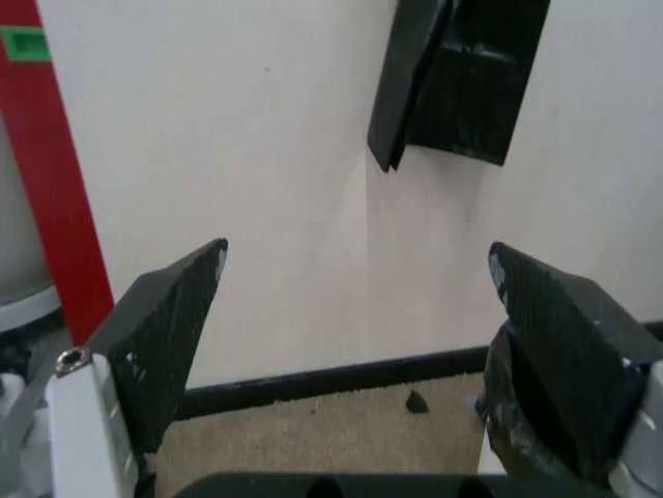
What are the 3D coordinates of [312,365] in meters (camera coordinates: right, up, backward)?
(-0.034, -0.178, -0.685)

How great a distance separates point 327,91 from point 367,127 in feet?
0.26

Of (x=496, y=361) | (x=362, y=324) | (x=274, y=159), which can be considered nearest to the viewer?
(x=496, y=361)

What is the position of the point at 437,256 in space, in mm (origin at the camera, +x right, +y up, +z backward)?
(210, -10, -644)

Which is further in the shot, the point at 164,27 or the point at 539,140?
the point at 539,140

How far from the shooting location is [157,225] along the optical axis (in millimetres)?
533

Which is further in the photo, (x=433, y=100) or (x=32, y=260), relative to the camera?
(x=32, y=260)

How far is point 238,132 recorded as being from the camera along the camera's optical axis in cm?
50.2

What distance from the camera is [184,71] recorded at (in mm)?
460

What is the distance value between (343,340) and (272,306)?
156 millimetres

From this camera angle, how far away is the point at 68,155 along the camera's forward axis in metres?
0.59

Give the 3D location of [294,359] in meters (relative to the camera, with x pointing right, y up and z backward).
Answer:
(-0.069, -0.166, -0.672)

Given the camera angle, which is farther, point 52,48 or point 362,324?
point 362,324

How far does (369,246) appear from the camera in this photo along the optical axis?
0.61 metres

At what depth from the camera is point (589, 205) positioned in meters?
0.65

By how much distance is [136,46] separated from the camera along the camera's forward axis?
1.449 feet

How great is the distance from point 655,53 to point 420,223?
436 mm

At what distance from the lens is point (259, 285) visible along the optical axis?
1.973 ft

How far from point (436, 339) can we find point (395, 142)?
381 millimetres

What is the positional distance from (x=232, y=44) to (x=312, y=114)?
5.23 inches

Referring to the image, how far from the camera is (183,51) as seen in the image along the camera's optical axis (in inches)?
17.74

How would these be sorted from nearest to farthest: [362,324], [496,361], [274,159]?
[496,361] < [274,159] < [362,324]

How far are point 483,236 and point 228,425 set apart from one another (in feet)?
1.88
